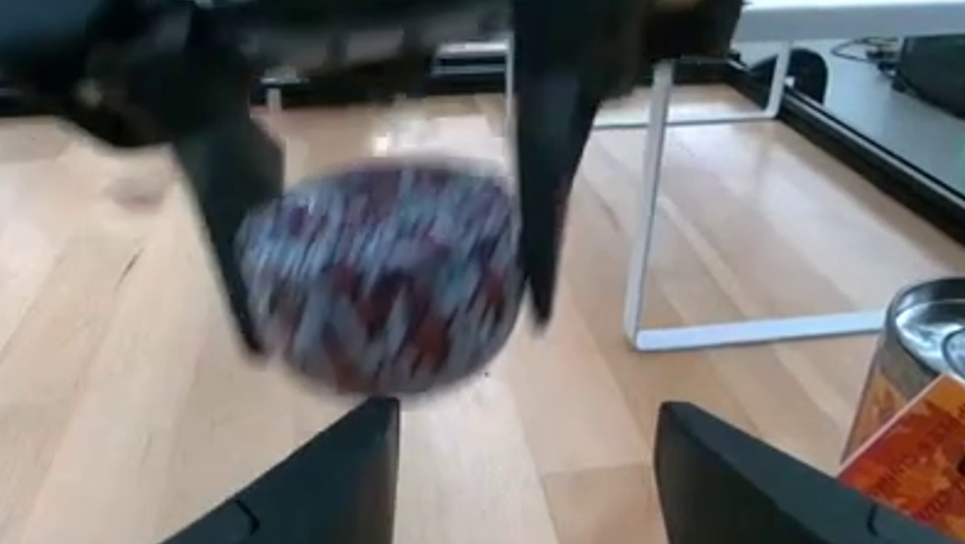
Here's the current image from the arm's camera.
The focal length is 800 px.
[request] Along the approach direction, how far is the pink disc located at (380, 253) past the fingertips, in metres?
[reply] 0.059
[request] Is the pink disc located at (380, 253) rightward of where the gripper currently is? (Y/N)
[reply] N.
